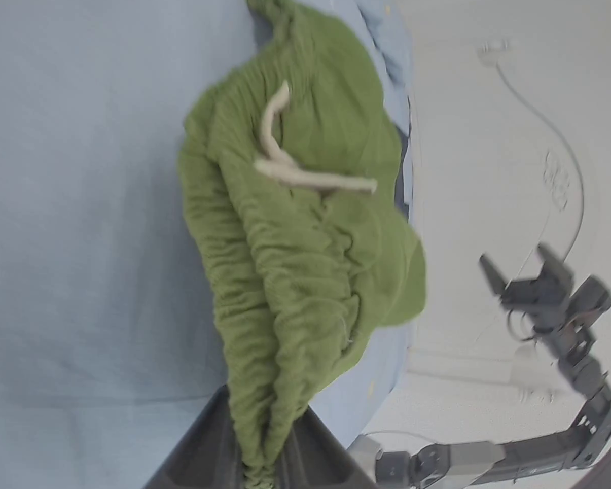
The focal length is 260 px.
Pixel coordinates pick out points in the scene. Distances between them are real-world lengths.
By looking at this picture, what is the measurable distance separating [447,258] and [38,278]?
100.9 cm

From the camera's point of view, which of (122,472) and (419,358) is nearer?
(122,472)

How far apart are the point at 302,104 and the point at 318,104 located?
0.014 metres

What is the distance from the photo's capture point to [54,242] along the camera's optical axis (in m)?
0.065

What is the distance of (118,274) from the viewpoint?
87 mm

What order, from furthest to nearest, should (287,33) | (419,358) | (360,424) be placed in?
(419,358) → (360,424) → (287,33)

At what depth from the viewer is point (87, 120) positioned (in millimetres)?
72

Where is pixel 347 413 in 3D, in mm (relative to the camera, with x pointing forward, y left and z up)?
(364, -72, -257)

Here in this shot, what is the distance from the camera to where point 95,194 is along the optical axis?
7.8 centimetres

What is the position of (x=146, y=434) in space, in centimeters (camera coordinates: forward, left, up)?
(9.1, 7.0, -9.0)

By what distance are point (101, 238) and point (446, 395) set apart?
971 mm

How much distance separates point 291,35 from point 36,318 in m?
0.192

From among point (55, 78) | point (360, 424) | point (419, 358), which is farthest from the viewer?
point (419, 358)

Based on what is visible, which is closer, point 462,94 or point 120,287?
point 120,287

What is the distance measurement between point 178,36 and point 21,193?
10.9 cm

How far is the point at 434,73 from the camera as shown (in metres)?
1.049

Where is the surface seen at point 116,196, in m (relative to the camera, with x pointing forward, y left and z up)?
(0.086, 0.073, 0.020)

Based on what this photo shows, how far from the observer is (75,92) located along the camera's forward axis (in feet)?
0.216

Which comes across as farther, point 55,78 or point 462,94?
point 462,94

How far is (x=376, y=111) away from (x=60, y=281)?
21.4 centimetres

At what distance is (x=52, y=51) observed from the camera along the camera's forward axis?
0.178 ft

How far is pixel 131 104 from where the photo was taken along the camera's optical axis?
0.088 m

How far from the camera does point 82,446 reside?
0.064m
